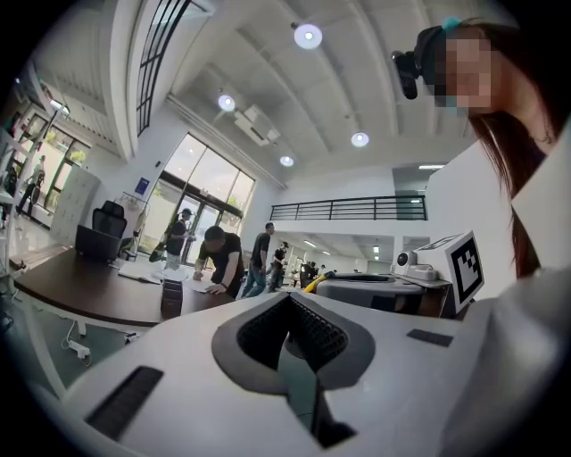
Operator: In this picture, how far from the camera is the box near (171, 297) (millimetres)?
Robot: Around 497 millimetres.
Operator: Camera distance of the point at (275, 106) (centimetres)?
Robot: It's about 377.4 centimetres away.
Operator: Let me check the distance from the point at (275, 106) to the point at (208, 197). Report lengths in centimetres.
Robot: Somewhere around 405.8 centimetres.
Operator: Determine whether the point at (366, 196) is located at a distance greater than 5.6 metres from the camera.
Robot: no
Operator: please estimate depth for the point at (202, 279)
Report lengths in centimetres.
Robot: Approximately 107.4 centimetres.
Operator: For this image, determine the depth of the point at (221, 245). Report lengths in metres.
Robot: The depth is 1.111 metres.
